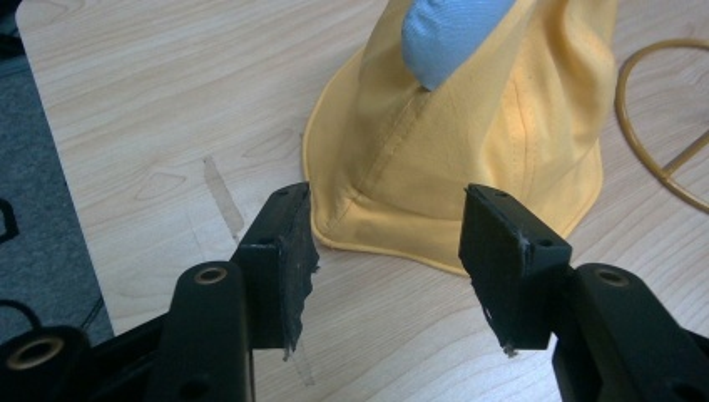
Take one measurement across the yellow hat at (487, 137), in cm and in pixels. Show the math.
Physical span ~ 17.2 cm
Edges: (305, 137), (597, 137)
Span in the image = 597 - 305 = 292 px
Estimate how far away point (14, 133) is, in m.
0.898
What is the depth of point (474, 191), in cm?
10.2
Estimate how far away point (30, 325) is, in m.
0.754
